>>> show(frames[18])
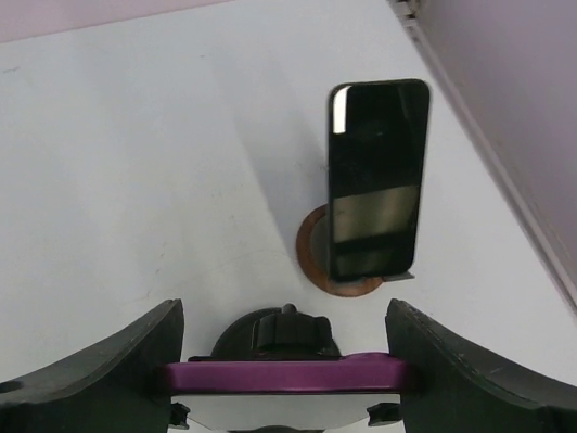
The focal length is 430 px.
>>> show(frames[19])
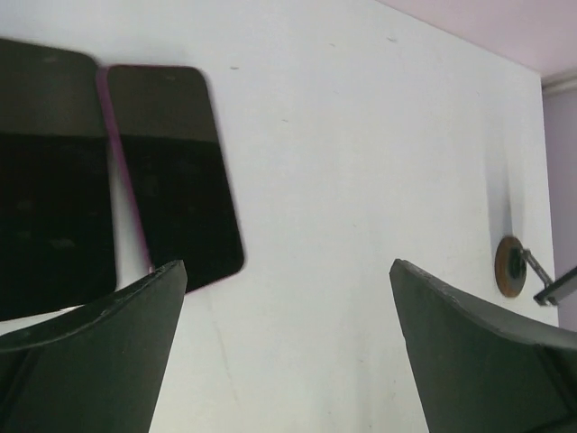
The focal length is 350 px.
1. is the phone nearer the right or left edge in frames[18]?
right
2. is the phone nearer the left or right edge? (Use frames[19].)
left
